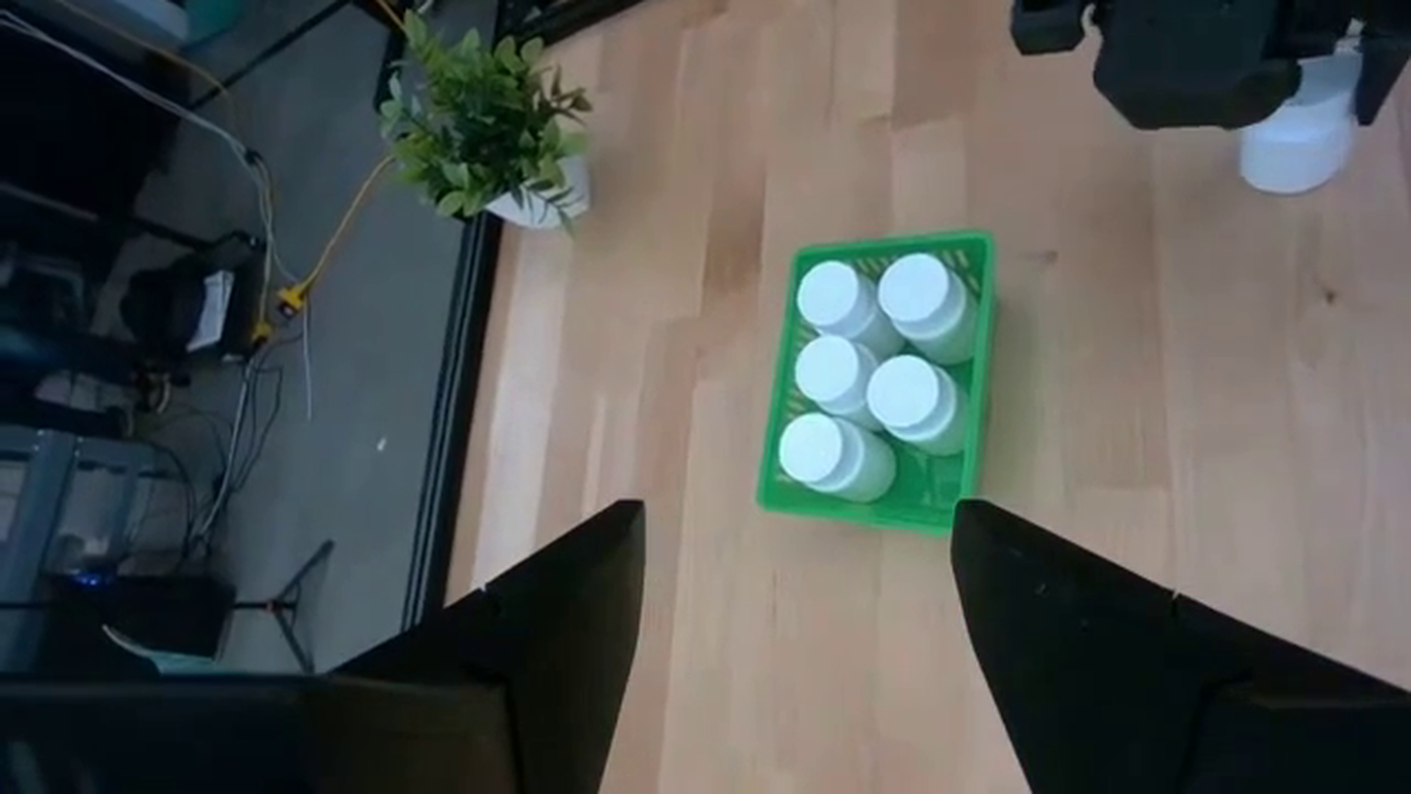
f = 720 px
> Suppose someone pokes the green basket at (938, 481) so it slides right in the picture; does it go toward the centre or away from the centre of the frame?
away from the centre
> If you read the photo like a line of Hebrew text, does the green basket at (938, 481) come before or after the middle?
before
